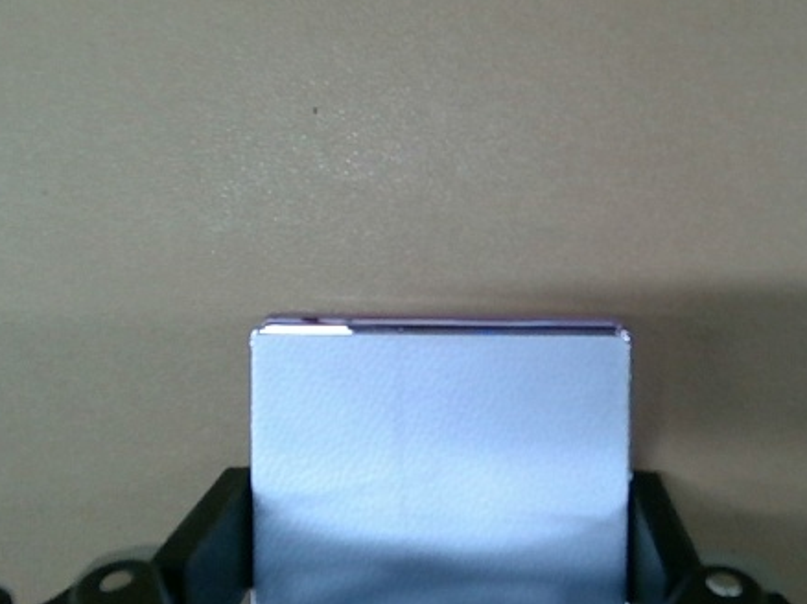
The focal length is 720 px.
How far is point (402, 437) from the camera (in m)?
0.139
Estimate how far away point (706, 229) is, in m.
0.149
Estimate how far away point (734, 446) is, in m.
0.147
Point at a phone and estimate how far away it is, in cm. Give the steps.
Position in the image: (441, 464)
Opposite edges: (253, 498), (627, 498)
Size in pixels = 627 - 253 = 374 px
Actual size ≈ 7.4 cm
Distance from the camera = focal length × actual size / size in pixels = 720 × 7.4 / 374 = 14.2 cm
